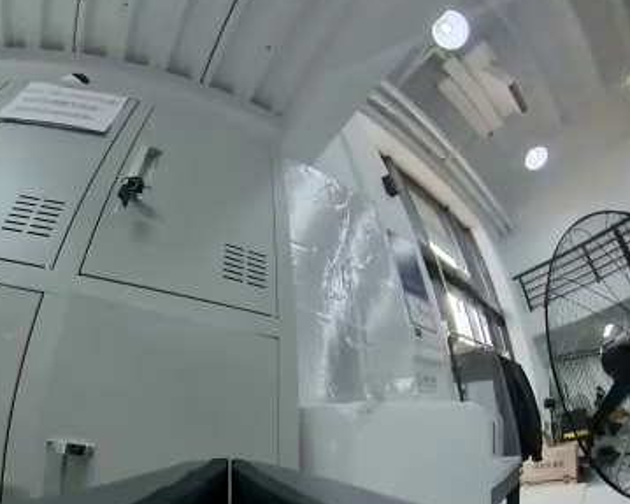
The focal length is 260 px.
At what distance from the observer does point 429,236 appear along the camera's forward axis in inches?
126.48

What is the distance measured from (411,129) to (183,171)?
12.438 feet

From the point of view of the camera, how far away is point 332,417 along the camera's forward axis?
305 mm

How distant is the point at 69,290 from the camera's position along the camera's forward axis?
201 millimetres

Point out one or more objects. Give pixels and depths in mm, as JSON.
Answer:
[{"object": "lockers", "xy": [151, 246], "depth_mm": 292}]

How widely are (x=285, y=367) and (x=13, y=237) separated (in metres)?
0.37

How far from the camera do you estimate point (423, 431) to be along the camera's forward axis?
0.40 meters

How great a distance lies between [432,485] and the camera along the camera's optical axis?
34.7cm

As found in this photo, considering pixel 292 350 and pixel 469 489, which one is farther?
pixel 469 489

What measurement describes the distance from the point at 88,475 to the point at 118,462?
0.03 metres

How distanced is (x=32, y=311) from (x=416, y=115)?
408.2 centimetres

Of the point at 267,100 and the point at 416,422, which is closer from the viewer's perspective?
the point at 416,422

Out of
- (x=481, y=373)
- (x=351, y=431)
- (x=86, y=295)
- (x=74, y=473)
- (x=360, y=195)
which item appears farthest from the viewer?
(x=481, y=373)

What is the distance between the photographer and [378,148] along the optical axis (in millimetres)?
3584

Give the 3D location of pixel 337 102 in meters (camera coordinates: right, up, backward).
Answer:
(0.139, 0.761, -1.377)

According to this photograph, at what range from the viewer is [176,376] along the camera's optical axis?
22.0 cm

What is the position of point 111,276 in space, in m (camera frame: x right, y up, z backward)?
(-0.222, -0.015, -0.239)

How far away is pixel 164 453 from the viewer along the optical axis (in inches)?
6.58
